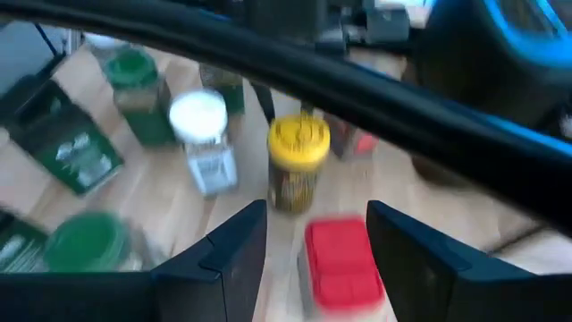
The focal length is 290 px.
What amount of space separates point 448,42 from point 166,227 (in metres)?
0.343

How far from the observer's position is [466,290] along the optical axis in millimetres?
54

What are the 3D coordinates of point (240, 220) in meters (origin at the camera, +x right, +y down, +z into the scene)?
(-0.015, 0.017, 0.086)

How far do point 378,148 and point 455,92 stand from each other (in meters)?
0.111

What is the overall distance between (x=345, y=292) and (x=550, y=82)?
20.4cm

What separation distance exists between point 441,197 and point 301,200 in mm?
173

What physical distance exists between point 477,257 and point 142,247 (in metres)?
0.206

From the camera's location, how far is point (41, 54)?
0.410 meters

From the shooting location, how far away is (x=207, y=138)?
9.11 inches

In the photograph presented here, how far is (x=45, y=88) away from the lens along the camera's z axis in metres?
0.272

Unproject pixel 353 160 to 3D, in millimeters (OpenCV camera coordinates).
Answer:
(76, -3, 348)

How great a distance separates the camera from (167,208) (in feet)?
0.985

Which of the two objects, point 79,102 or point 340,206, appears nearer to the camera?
point 340,206

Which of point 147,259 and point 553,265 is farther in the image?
point 553,265

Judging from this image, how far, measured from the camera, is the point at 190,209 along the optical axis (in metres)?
0.301

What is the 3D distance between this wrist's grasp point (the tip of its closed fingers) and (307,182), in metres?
0.128

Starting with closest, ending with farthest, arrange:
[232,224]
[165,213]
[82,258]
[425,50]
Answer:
[232,224] → [82,258] → [165,213] → [425,50]

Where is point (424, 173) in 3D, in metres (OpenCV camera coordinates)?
(0.156, 0.012, 0.336)

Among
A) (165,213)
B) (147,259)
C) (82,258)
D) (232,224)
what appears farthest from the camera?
(165,213)

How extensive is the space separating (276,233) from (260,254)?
0.206 metres

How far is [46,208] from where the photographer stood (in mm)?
292

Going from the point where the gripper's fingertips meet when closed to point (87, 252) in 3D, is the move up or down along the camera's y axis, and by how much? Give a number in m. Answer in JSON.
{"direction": "down", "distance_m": 0.033}

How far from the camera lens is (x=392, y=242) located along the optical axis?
8.4 centimetres

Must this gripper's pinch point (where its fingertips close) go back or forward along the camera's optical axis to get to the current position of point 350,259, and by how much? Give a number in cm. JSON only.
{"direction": "forward", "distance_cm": 8.7}

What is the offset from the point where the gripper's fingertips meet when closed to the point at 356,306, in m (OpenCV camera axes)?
(0.031, 0.072, 0.073)

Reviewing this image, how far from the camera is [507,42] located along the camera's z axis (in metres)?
0.217

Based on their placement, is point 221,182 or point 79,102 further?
point 79,102
